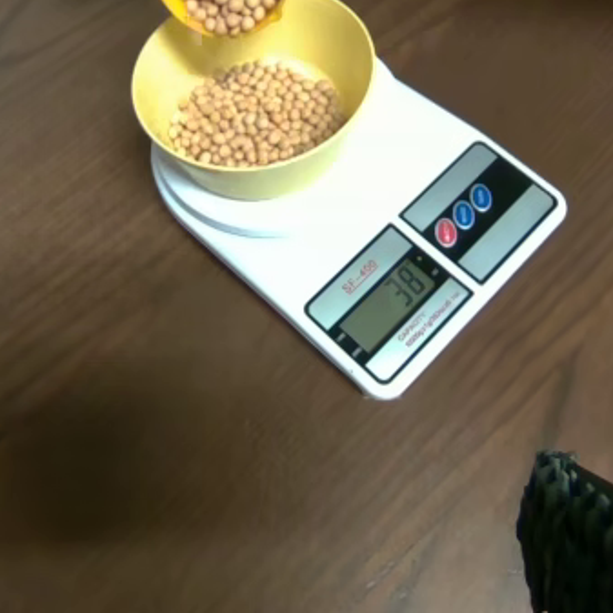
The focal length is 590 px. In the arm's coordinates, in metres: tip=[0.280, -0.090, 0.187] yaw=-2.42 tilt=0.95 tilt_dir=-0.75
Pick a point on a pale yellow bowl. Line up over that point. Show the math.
Pale yellow bowl: at (321, 39)
Where the gripper would land: (305, 559)
Error right in the image: about 0.021 m
Error up in the image: about 0.248 m
Image right, in the arm's axes = (cos(yaw), sin(yaw)) = (cos(-2.42), sin(-2.42)) = (-0.751, -0.661)
Image up, in the arm's axes = (-sin(yaw), cos(yaw)) = (0.661, -0.751)
Move = error right * image right + error up * image up = 0.021 * (-0.751, -0.661) + 0.248 * (0.661, -0.751) = (0.148, -0.200) m
New position = tip + move = (0.280, -0.090) + (0.148, -0.200) = (0.428, -0.290) m
Distance to move = sqrt(0.148^2 + (-0.200)^2) = 0.249 m
Lined up before the move (within 0.02 m)? 0.249 >= 0.02, so no
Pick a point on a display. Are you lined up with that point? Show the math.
Display: at (404, 288)
Where the gripper would land: (305, 559)
Error right in the image: about 0.055 m
Error up in the image: about 0.123 m
Image right, in the arm's axes = (cos(yaw), sin(yaw)) = (cos(-2.42), sin(-2.42)) = (-0.751, -0.661)
Image up, in the arm's axes = (-sin(yaw), cos(yaw)) = (0.661, -0.751)
Move = error right * image right + error up * image up = 0.055 * (-0.751, -0.661) + 0.123 * (0.661, -0.751) = (0.040, -0.129) m
New position = tip + move = (0.280, -0.090) + (0.040, -0.129) = (0.320, -0.219) m
Distance to move = sqrt(0.040^2 + (-0.129)^2) = 0.135 m
Lined up (within 0.02 m)? 0.135 >= 0.02, so no
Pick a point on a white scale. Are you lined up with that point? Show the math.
White scale: at (377, 255)
Where the gripper would land: (305, 559)
Error right in the image: about 0.043 m
Error up in the image: about 0.140 m
Image right, in the arm's axes = (cos(yaw), sin(yaw)) = (cos(-2.42), sin(-2.42)) = (-0.751, -0.661)
Image up, in the arm's axes = (-sin(yaw), cos(yaw)) = (0.661, -0.751)
Move = error right * image right + error up * image up = 0.043 * (-0.751, -0.661) + 0.140 * (0.661, -0.751) = (0.060, -0.134) m
New position = tip + move = (0.280, -0.090) + (0.060, -0.134) = (0.340, -0.224) m
Distance to move = sqrt(0.060^2 + (-0.134)^2) = 0.147 m
Lined up (within 0.02 m)? 0.147 >= 0.02, so no
